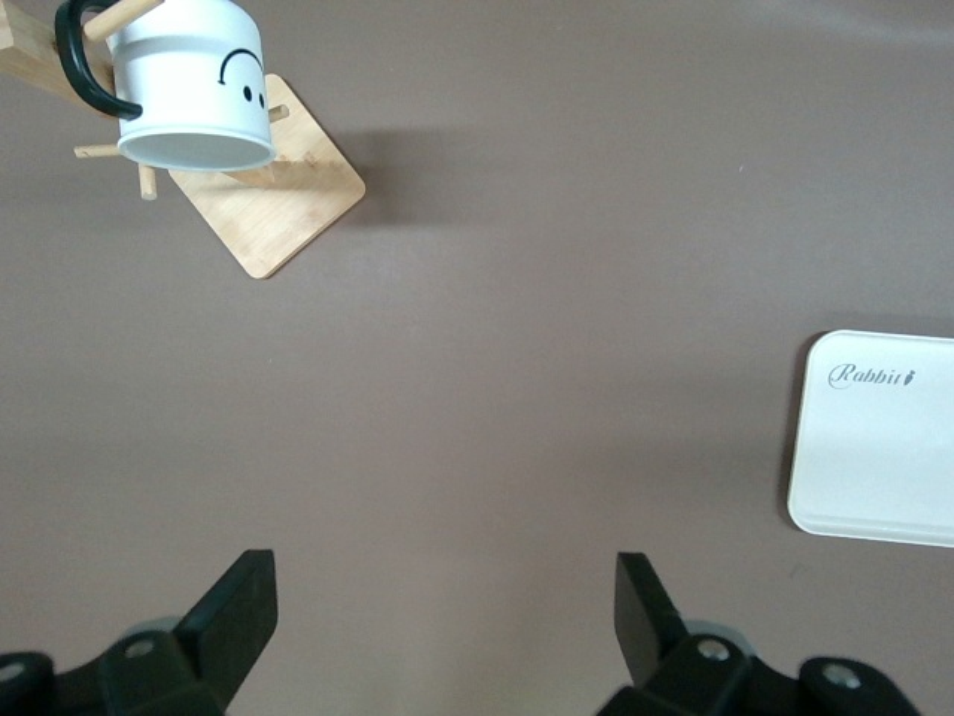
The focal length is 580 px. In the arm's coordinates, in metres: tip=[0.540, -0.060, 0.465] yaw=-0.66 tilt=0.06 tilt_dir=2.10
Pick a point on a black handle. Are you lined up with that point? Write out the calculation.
Black handle: at (70, 48)
Going straight down, the gripper lands at: (499, 393)
Gap right in the image ≈ -0.211 m
Gap up in the image ≈ 0.224 m
Image right, in the arm's axes = (cos(yaw), sin(yaw)) = (cos(-0.66), sin(-0.66)) = (0.790, -0.613)
Image up, in the arm's axes = (-sin(yaw), cos(yaw)) = (0.613, 0.790)
Move = gap right × image right + gap up × image up = -0.211 × (0.790, -0.613) + 0.224 × (0.613, 0.790) = (-0.029, 0.306) m
Goal = tip + move = (0.540, -0.060) + (-0.029, 0.306) = (0.511, 0.246) m
Length of the move = √((-0.029)² + 0.306²) = 0.307 m
Lined up (within 0.02 m)? 0.307 ≥ 0.02, so no
